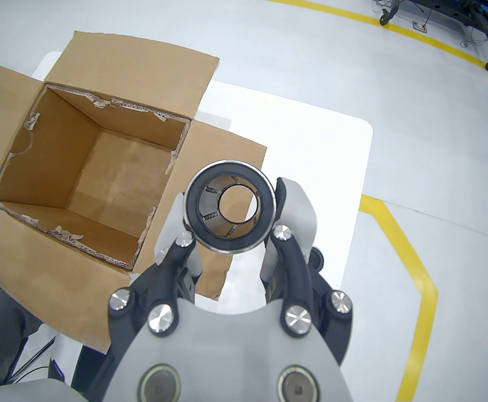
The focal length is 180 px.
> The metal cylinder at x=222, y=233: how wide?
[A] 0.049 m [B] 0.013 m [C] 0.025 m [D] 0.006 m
A
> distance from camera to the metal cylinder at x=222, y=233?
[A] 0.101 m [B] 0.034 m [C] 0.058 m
A
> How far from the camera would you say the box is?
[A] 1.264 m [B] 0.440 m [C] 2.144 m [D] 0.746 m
B
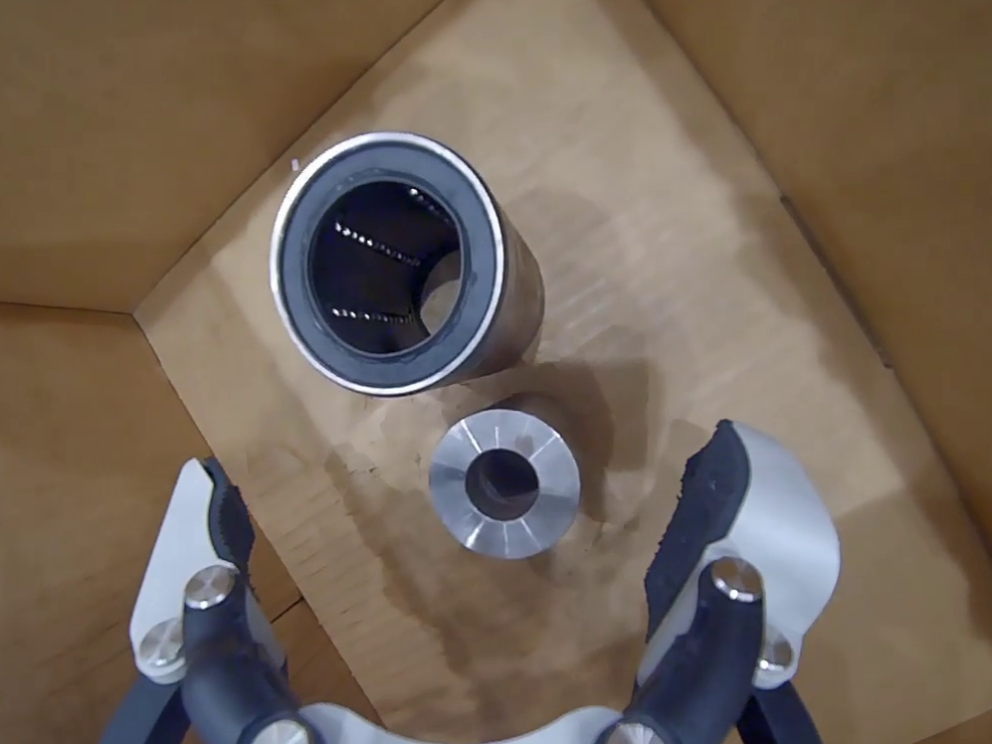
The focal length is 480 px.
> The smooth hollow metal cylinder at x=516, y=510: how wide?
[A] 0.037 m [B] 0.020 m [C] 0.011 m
A
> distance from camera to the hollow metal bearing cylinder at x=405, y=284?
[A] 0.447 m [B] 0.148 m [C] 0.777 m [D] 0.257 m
B
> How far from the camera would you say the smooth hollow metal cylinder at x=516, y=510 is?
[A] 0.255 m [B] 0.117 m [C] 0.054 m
B
